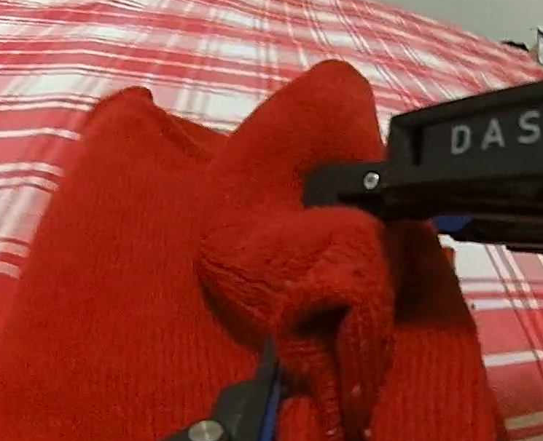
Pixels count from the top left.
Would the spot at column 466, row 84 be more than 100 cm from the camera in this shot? No
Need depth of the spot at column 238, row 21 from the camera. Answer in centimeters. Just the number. 59.7
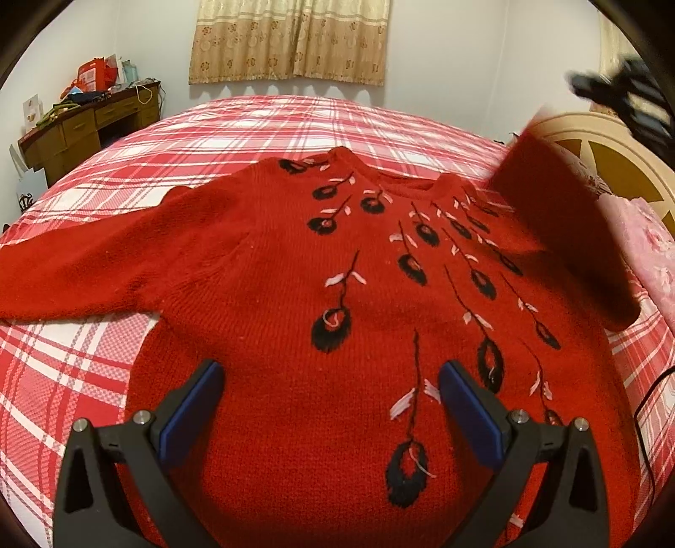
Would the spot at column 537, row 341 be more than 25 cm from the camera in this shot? No
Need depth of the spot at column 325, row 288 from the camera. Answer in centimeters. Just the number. 13.9
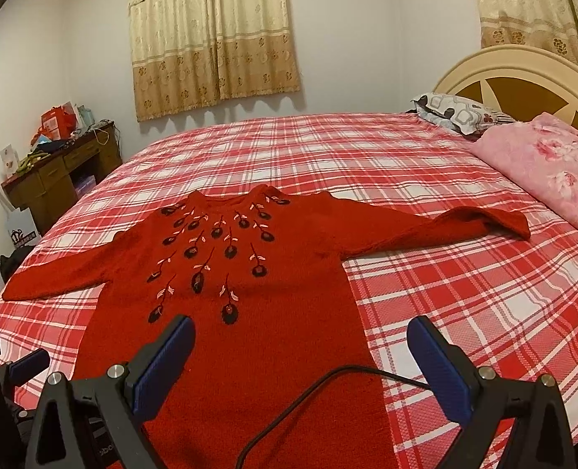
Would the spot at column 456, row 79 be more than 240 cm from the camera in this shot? No
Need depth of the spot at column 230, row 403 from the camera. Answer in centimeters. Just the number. 18.3
